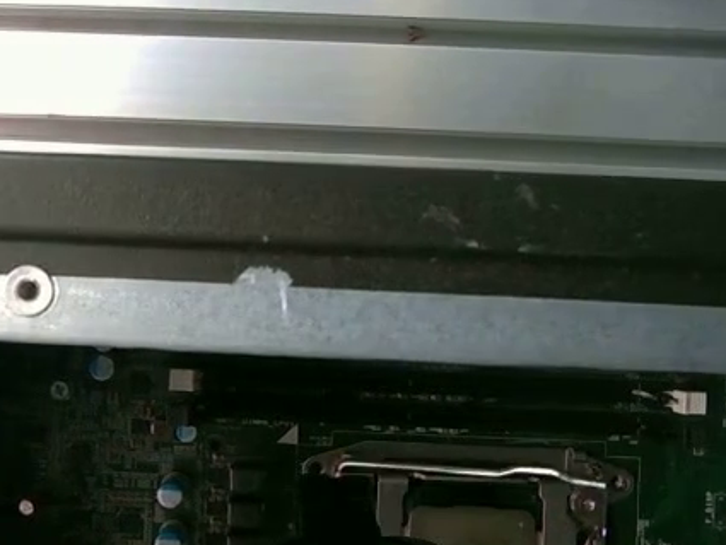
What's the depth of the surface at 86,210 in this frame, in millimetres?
Its depth is about 62 mm.

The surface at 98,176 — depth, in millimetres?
Maybe 62 mm.

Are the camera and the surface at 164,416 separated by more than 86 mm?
Yes.

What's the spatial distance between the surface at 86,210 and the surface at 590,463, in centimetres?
approx 19.5 cm

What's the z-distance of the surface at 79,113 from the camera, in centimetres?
22.9 cm.

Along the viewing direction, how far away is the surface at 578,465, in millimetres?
The surface at 578,465 sits about 219 mm away.

